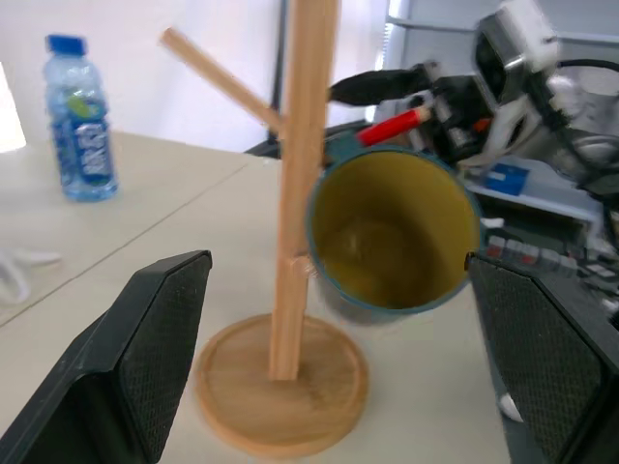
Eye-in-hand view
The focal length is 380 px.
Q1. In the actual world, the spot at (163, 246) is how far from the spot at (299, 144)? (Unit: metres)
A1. ~0.284 metres

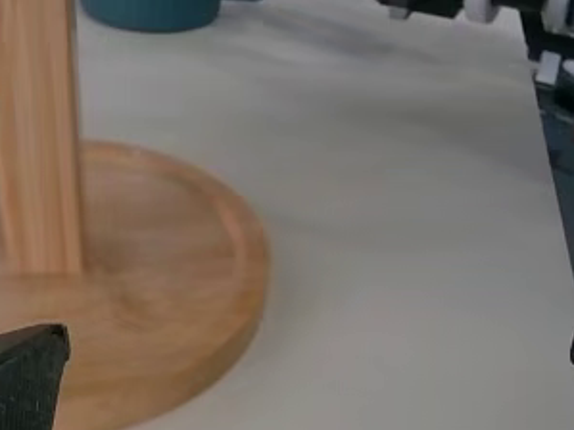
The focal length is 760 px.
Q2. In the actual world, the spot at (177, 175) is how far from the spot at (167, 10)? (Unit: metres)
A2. ~0.156 metres

